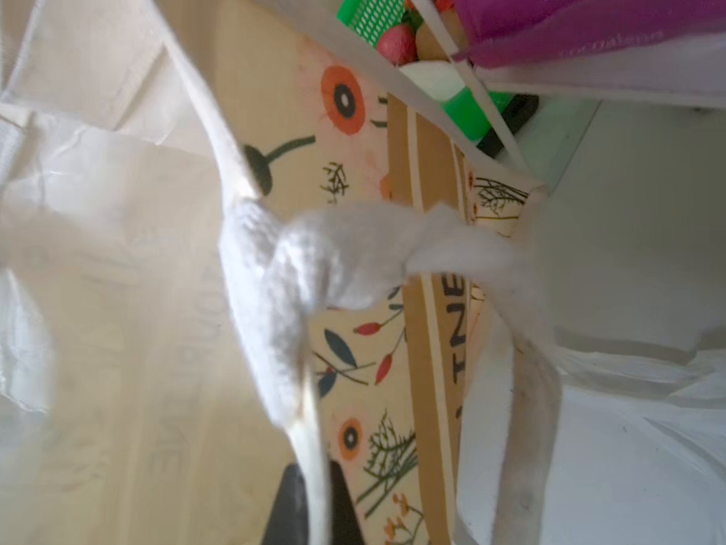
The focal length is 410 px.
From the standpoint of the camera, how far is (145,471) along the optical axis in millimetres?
248

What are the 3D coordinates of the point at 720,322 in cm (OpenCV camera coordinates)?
(23.4, 3.0, 30.9)

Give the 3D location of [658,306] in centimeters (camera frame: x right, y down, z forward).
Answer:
(21.0, 2.2, 33.1)

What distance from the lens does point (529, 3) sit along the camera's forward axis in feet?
0.65

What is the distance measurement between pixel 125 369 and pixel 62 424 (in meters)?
0.04

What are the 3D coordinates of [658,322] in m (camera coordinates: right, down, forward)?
(0.208, 0.032, 0.328)

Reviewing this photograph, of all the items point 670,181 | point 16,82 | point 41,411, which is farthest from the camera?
point 670,181

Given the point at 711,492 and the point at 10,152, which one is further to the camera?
the point at 711,492

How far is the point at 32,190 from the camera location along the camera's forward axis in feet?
0.63

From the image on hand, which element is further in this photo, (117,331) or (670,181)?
(670,181)

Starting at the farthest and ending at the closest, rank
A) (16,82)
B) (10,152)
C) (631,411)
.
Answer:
1. (631,411)
2. (10,152)
3. (16,82)

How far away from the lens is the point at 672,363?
0.32 meters

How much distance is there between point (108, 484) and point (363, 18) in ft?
1.81

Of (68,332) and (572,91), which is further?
(572,91)

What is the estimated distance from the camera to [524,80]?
0.26 m

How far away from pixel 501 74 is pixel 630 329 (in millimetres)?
201

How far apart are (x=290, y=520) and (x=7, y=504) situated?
0.23m

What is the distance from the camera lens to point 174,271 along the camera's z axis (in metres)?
0.24

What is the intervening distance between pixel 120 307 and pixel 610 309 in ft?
1.16

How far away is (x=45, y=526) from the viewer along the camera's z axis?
0.710 ft

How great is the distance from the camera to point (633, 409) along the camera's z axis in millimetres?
321

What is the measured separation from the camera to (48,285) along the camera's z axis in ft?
0.68

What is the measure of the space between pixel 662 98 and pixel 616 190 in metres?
0.17
